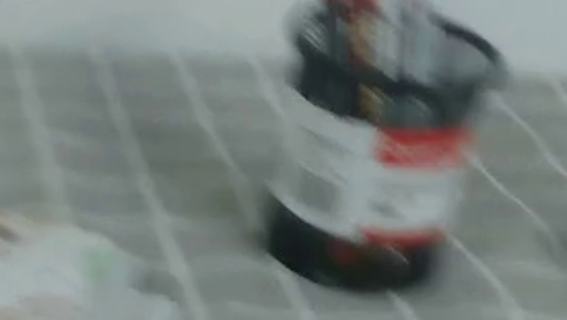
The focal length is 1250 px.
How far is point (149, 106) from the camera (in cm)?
71.7
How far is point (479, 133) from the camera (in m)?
0.740
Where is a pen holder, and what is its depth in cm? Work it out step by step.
Position in the image: (374, 141)
Endpoints: (283, 138), (464, 165)
Span in the image = √((464 - 283)² + (165 - 138)²) = 183 px
Physical span ≈ 8.0 cm
Depth = focal length · physical span / span in the image = 1250 · 8.0 / 183 = 54.6 cm
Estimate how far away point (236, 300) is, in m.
0.552
